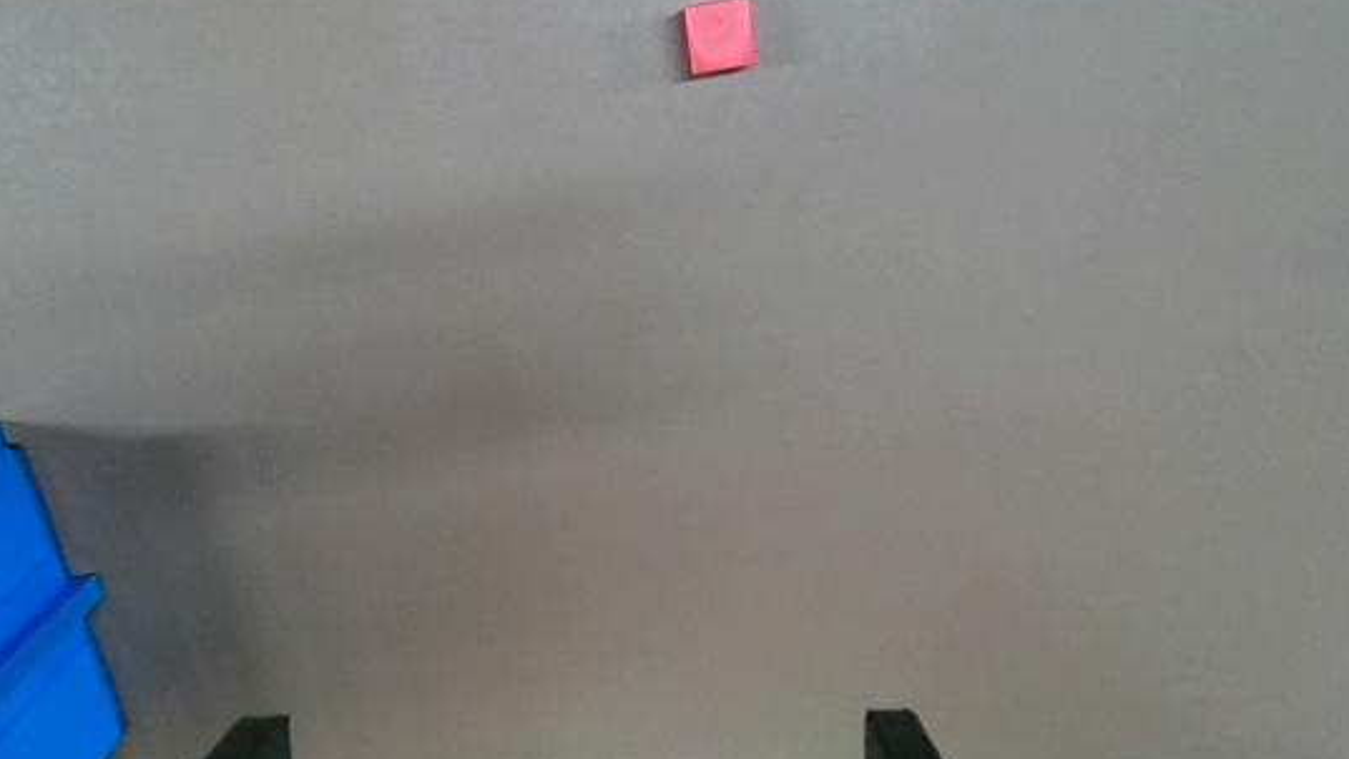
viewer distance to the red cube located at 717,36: 518 millimeters
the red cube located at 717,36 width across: 37 millimeters
